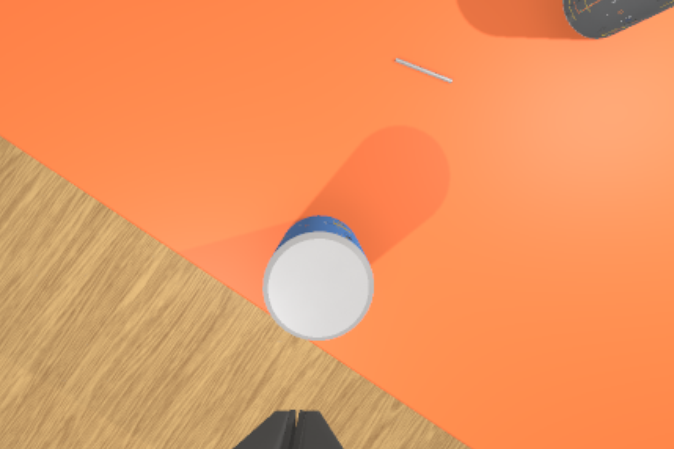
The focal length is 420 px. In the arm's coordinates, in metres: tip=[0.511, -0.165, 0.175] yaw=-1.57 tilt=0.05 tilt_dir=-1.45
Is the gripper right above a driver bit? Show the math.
Driver bit: at (424, 71)
Where the gripper would land: (313, 263)
Offset right in the picture ~ 0.096 m
Offset up in the picture ~ 0.150 m
Picture right, in the arm's axes = (cos(yaw), sin(yaw)) = (cos(-1.57), sin(-1.57)) = (0.001, -1.000)
Picture up, in the arm's axes = (-sin(yaw), cos(yaw)) = (1.000, 0.001)
Move = offset right * picture right + offset up * picture up = 0.096 * (0.001, -1.000) + 0.150 * (1.000, 0.001) = (0.150, -0.096) m
New position = tip + move = (0.511, -0.165) + (0.150, -0.096) = (0.661, -0.261) m
Length of the move = sqrt(0.150**2 + (-0.096)**2) = 0.178 m
Lined up (within 0.02 m)? 0.178 >= 0.02, so no
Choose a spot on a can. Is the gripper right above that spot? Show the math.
Can: at (318, 280)
Where the gripper would land: (313, 263)
Offset right in the picture ~ 0.003 m
Offset up in the picture ~ -0.011 m
Picture right, in the arm's axes = (cos(yaw), sin(yaw)) = (cos(-1.57), sin(-1.57)) = (0.001, -1.000)
Picture up, in the arm's axes = (-sin(yaw), cos(yaw)) = (1.000, 0.001)
Move = offset right * picture right + offset up * picture up = 0.003 * (0.001, -1.000) + (-0.011) * (1.000, 0.001) = (-0.011, -0.003) m
New position = tip + move = (0.511, -0.165) + (-0.011, -0.003) = (0.500, -0.168) m
Length of the move = sqrt((-0.011)**2 + (-0.003)**2) = 0.011 m
Lined up (within 0.02 m)? 0.011 < 0.02, so yes
